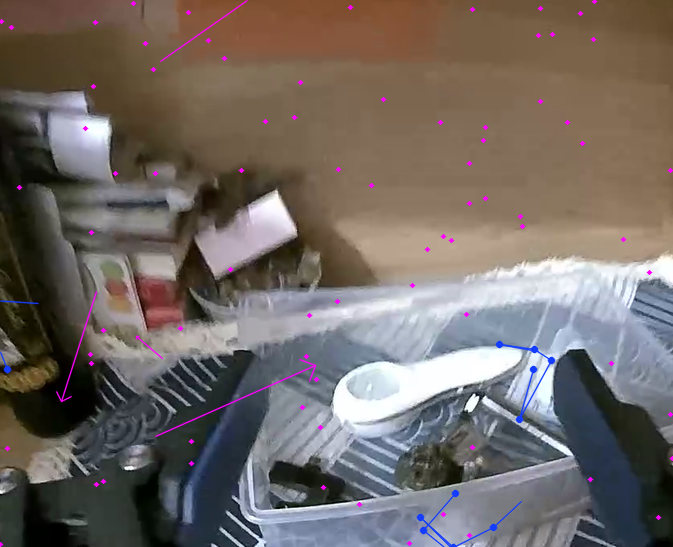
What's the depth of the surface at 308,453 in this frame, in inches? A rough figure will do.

About 12 inches

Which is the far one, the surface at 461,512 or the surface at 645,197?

The surface at 645,197

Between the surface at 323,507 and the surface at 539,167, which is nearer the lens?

The surface at 323,507

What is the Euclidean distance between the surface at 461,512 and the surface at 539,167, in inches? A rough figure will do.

About 13 inches

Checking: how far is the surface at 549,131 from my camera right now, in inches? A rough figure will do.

About 16 inches

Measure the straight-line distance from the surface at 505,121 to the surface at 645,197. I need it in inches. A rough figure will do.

About 8 inches

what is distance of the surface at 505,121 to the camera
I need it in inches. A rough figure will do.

About 16 inches

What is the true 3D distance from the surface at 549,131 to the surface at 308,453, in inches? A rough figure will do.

About 14 inches

